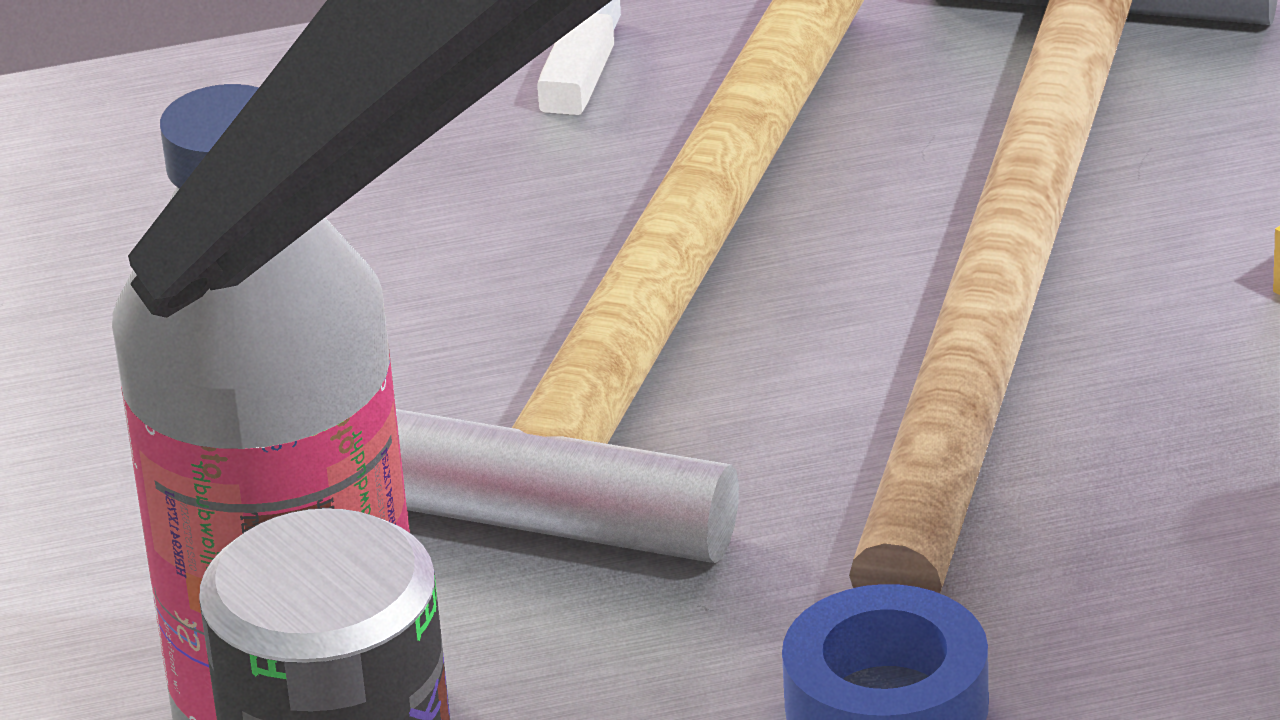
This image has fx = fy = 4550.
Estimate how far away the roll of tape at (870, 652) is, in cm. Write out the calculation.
Physical span ≈ 5.3 cm
Opposite edges: (782, 652), (987, 652)
Span in the image = 987 - 782 = 205 px
Distance from the camera = focal length · physical span / span in the image = 4550 · 5.3 / 205 = 117.6 cm
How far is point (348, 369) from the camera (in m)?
1.102
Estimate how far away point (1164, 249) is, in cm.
133.9
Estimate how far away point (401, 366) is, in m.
1.313
